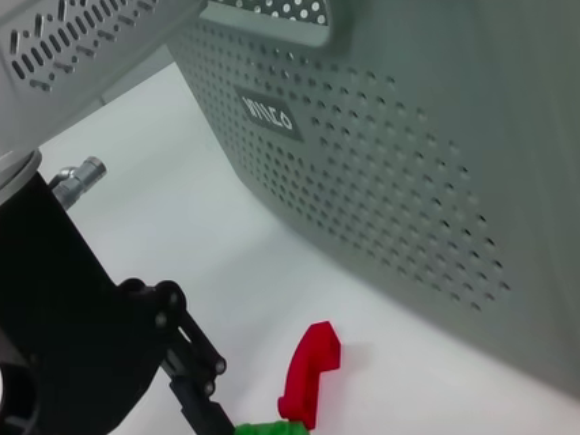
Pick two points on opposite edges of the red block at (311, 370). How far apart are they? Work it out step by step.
Actual size ~ 4.7 cm
Endpoints: (292, 420), (330, 325)
Apparent size = sqrt((330 - 292)**2 + (420 - 325)**2) = 102 px
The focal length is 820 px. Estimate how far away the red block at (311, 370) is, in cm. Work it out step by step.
Depth = focal length * actual size / apparent size = 820 * 4.7 / 102 = 37.8 cm
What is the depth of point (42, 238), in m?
0.270
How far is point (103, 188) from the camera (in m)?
0.631
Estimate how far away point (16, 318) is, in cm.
26.5
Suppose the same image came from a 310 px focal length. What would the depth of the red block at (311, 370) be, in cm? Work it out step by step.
Depth = focal length * actual size / apparent size = 310 * 4.7 / 102 = 14.3 cm
